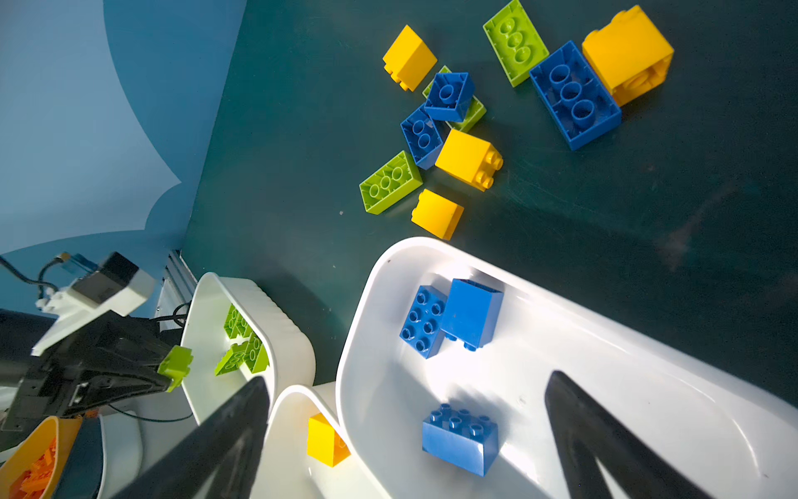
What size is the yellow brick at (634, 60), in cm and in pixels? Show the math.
Physical size: about 4.8 cm
Opposite edges: (609, 24), (653, 87)
Size in the image = sqrt((653 - 609)^2 + (87 - 24)^2) = 77 px
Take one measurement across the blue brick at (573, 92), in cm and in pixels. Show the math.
Physical size: about 6.8 cm
Opposite edges: (551, 53), (599, 135)
Size in the image = sqrt((599 - 551)^2 + (135 - 53)^2) = 95 px
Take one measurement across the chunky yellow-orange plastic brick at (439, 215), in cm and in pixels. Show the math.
Physical size: about 4.1 cm
Opposite edges: (417, 205), (456, 224)
Size in the image = sqrt((456 - 417)^2 + (224 - 205)^2) = 43 px
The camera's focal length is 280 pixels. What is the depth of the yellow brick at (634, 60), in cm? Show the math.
Distance = focal length * physical size / size in the image = 280 * 4.8 / 77 = 17.5 cm
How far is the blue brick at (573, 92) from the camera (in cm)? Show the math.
Distance = focal length * physical size / size in the image = 280 * 6.8 / 95 = 20.0 cm
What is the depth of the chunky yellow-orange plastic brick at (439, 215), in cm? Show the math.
Distance = focal length * physical size / size in the image = 280 * 4.1 / 43 = 26.7 cm
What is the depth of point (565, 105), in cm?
20.1
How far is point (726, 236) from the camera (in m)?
0.16
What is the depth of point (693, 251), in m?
0.17
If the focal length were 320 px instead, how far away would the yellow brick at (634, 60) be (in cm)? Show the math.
Distance = focal length * physical size / size in the image = 320 * 4.8 / 77 = 19.9 cm
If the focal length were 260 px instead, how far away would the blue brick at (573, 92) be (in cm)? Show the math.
Distance = focal length * physical size / size in the image = 260 * 6.8 / 95 = 18.6 cm
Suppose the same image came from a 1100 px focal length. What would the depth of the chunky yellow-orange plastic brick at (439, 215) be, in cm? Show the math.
Distance = focal length * physical size / size in the image = 1100 * 4.1 / 43 = 104.9 cm
